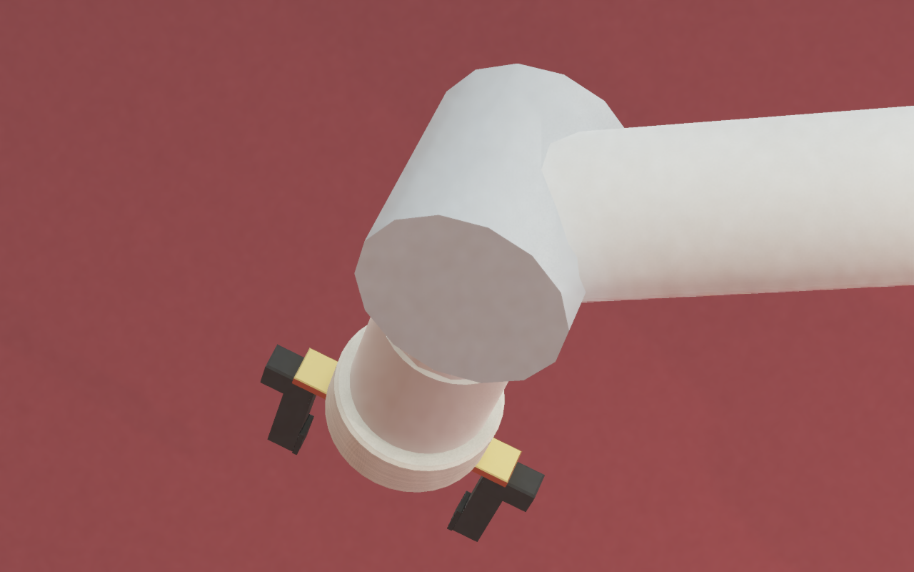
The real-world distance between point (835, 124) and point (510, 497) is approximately 277 mm.
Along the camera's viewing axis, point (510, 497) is 968 mm out.
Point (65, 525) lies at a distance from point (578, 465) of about 263 mm.
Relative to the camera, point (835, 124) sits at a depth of 755 mm.
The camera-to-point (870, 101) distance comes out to 1376 mm.
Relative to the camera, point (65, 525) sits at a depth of 1134 mm.
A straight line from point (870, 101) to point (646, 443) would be 316 mm long.
